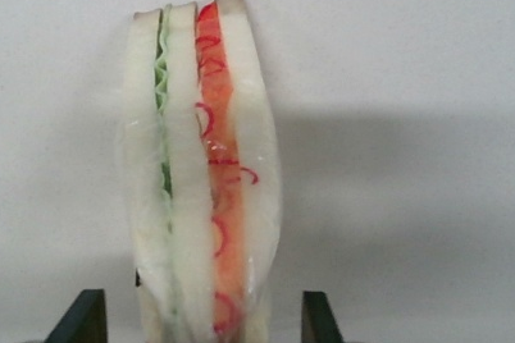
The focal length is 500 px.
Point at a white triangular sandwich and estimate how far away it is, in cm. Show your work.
Pixel: (200, 210)
Opposite edges: (128, 212), (282, 196)
Apparent size = sqrt((282 - 128)^2 + (212 - 196)^2) = 155 px
Actual size ≈ 4.5 cm
Depth = focal length * actual size / apparent size = 500 * 4.5 / 155 = 14.5 cm
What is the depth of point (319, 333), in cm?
12.5
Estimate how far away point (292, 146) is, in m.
0.22
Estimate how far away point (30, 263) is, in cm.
23.2
